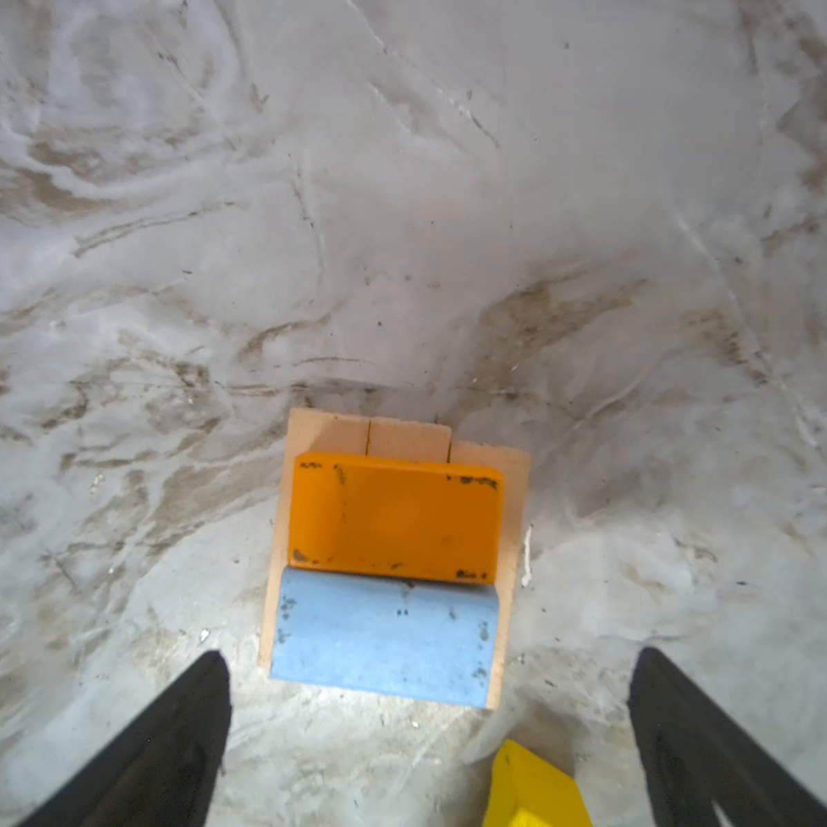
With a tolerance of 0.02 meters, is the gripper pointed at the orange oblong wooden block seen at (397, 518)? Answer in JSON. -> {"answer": true}
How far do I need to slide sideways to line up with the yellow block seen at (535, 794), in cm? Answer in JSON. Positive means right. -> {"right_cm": 3.2}
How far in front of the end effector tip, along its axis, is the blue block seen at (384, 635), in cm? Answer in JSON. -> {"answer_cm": 2.7}
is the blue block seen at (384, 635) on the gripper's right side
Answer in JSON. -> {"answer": false}
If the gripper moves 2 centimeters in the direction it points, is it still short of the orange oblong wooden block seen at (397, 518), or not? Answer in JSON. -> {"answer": true}
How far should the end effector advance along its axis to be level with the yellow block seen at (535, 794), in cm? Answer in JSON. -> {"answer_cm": 1.4}
